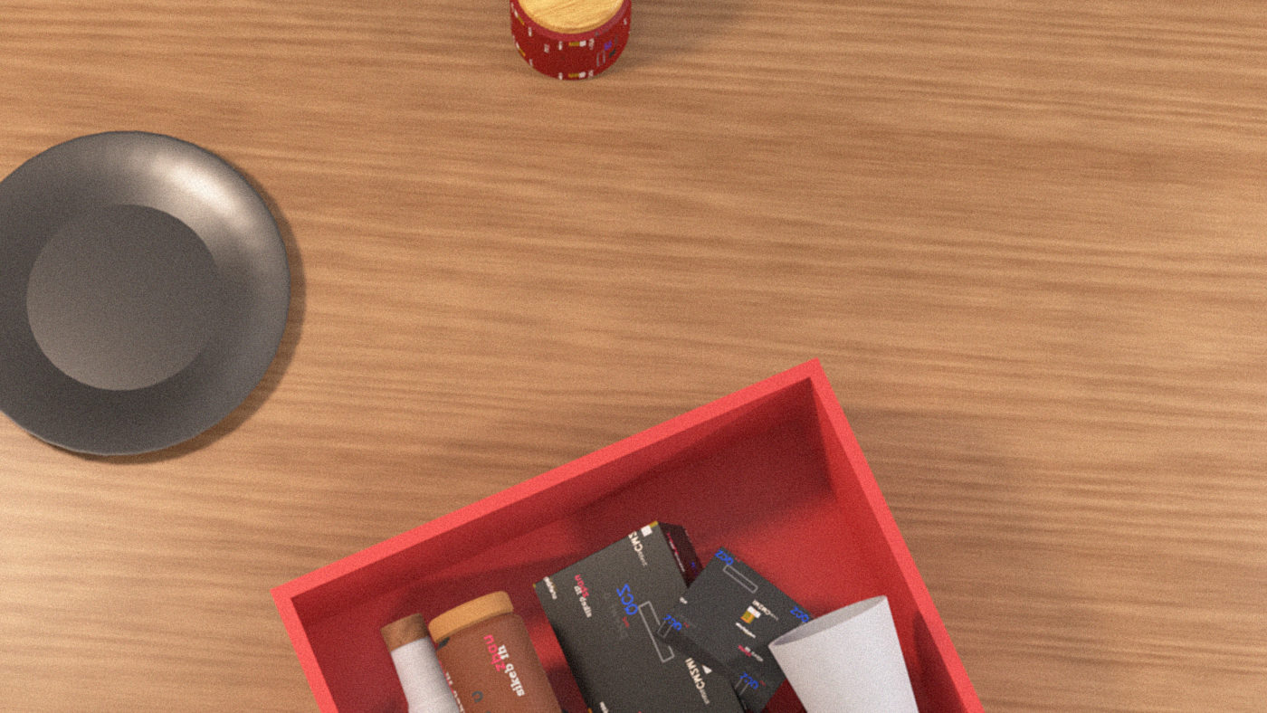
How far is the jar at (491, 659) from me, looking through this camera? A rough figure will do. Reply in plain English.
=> 2.1m or so.
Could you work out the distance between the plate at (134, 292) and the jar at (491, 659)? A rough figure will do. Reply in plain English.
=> That's roughly 0.4m.
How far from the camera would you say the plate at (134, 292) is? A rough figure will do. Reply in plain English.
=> 2.3m from the camera.
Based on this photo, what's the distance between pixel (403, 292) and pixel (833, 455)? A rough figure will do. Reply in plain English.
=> 0.3m or so.
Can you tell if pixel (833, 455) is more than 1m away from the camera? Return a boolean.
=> True
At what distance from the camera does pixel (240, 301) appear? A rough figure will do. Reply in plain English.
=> 2.2m from the camera.
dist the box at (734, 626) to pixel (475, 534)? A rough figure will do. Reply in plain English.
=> I'd say 0.2m.
